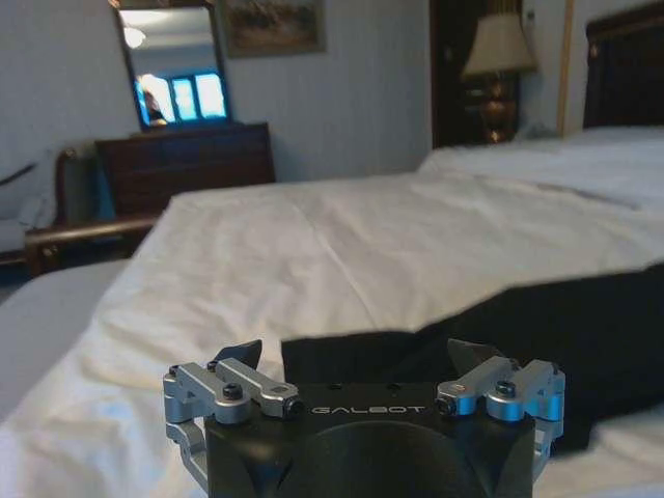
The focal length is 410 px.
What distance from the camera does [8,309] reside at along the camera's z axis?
1.129 metres

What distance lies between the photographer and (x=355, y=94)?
3.540m

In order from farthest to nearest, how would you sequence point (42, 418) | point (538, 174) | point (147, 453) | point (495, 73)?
point (495, 73), point (538, 174), point (42, 418), point (147, 453)

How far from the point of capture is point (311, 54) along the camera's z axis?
335.3 centimetres

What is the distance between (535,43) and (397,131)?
1442mm

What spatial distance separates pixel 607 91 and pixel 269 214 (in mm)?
1915

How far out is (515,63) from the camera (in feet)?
7.476

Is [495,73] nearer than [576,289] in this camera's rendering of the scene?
No

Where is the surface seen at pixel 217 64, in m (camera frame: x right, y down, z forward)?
(-0.905, -1.469, 3.154)

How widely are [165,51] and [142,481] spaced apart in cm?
339.4

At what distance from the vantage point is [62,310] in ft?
3.533

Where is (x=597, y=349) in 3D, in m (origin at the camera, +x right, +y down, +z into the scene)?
(0.244, 0.088, 0.377)

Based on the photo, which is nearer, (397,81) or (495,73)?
(495,73)

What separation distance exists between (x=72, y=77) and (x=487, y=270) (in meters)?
3.410

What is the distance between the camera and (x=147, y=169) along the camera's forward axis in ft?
9.245

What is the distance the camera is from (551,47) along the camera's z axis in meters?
2.334

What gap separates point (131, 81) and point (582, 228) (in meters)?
3.254

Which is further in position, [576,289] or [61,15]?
[61,15]

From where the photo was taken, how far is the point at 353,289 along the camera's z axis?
58.0cm

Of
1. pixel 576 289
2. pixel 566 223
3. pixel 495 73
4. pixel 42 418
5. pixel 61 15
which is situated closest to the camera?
pixel 42 418

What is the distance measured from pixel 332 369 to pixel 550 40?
2.669m

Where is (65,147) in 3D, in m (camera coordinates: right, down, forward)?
(-1.619, -0.644, 2.449)

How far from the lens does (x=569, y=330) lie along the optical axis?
40.8 centimetres
